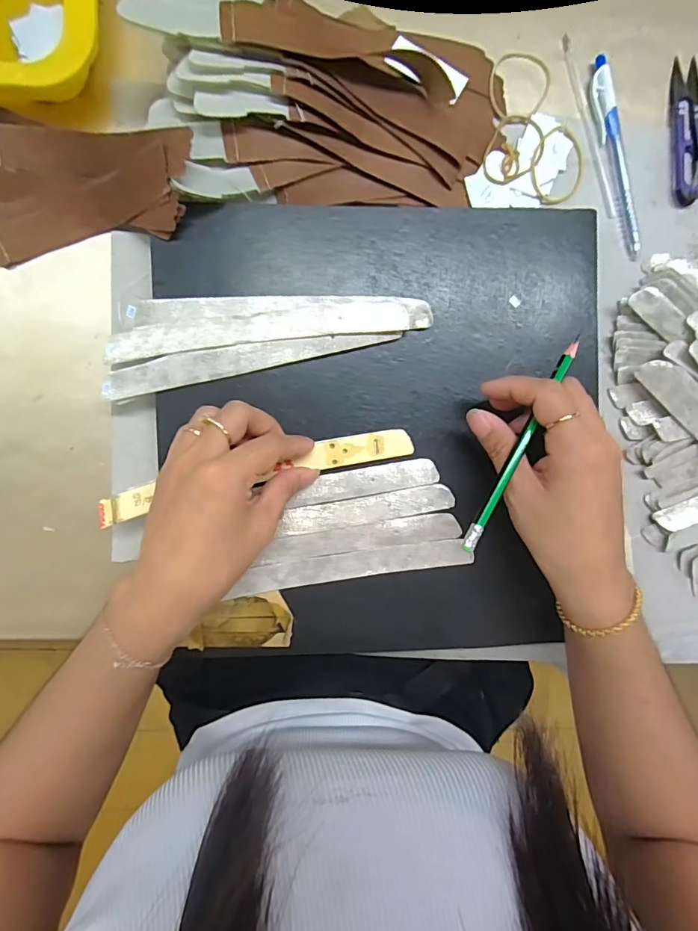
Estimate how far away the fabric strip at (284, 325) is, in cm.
30.1
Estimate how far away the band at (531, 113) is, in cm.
32.2
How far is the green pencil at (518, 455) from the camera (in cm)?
27.0
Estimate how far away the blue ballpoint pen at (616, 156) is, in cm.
32.8
